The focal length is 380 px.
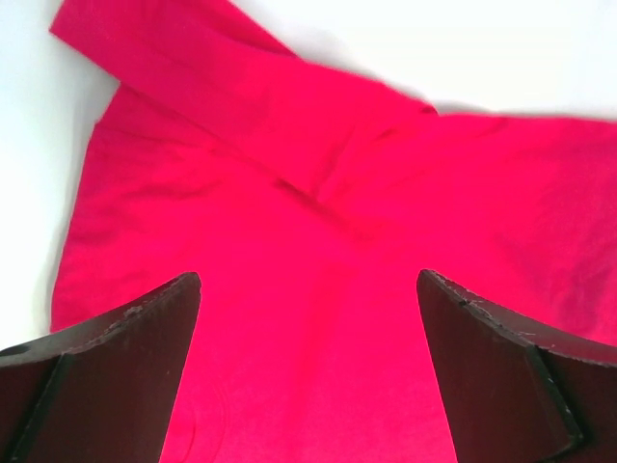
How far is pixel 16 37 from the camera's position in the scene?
18.3cm

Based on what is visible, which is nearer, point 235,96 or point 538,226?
point 235,96

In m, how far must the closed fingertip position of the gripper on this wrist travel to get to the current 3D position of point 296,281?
0.11

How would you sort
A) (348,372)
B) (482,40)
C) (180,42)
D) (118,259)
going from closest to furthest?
(180,42), (118,259), (482,40), (348,372)

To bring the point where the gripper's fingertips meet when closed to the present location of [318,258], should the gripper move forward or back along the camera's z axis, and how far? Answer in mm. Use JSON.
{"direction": "forward", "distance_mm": 112}

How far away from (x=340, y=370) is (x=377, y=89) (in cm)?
20.7

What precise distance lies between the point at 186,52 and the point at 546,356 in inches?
8.29

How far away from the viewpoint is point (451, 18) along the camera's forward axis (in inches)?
9.50

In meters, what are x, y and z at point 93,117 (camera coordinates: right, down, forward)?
(-0.117, -0.063, 0.201)

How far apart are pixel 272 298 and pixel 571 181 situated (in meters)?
0.26

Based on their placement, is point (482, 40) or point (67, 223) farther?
point (482, 40)

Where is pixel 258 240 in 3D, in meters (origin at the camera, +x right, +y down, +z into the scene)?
(-0.035, 0.004, 0.246)

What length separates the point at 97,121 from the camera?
0.659 ft

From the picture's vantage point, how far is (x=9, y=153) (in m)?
0.20

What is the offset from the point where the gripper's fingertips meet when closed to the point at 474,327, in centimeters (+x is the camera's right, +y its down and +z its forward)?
(4.5, 0.7, -5.1)

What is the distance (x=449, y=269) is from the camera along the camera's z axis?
0.965 ft

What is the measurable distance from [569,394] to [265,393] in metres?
0.25

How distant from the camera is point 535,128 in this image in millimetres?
281

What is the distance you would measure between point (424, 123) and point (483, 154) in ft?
0.18

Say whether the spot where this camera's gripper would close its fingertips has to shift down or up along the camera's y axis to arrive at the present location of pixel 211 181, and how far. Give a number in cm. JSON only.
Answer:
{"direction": "up", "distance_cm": 4.9}

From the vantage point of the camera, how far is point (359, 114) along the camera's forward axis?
239mm

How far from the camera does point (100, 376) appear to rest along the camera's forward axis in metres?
0.08

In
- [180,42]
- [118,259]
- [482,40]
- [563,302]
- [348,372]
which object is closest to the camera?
[180,42]

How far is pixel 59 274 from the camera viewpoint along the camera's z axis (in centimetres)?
21.8

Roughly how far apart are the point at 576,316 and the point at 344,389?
22.9 centimetres

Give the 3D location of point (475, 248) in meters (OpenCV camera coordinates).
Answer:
(0.128, 0.011, 0.294)

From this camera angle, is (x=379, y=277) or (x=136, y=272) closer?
(x=136, y=272)
